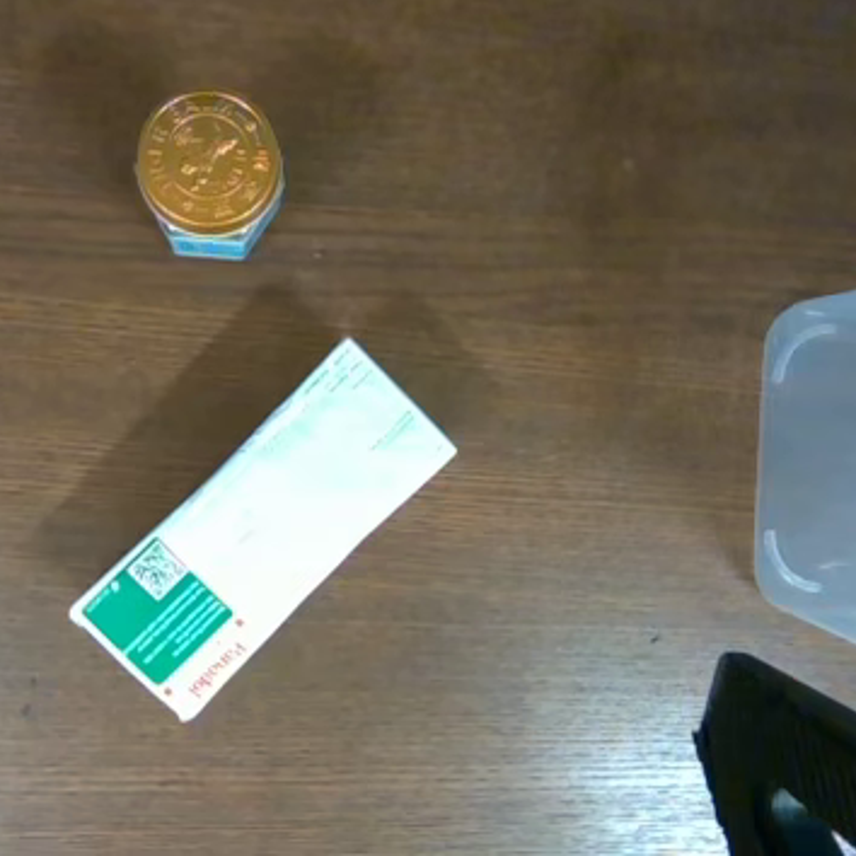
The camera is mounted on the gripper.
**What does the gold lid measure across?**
~3.9 cm

